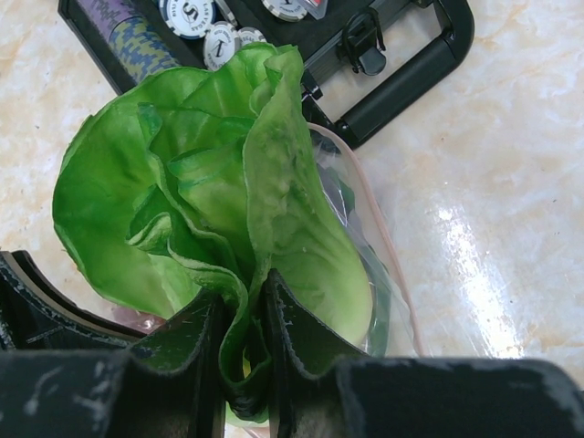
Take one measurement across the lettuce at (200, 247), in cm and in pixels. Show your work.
Actual size ≈ 10.0 cm
Edge pixels: (89, 281), (329, 209)
Size in pixels = √((329 − 89)² + (281 − 209)²) = 251 px
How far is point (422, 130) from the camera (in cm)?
29.8
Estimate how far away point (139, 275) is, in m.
0.16
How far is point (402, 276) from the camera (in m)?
0.29
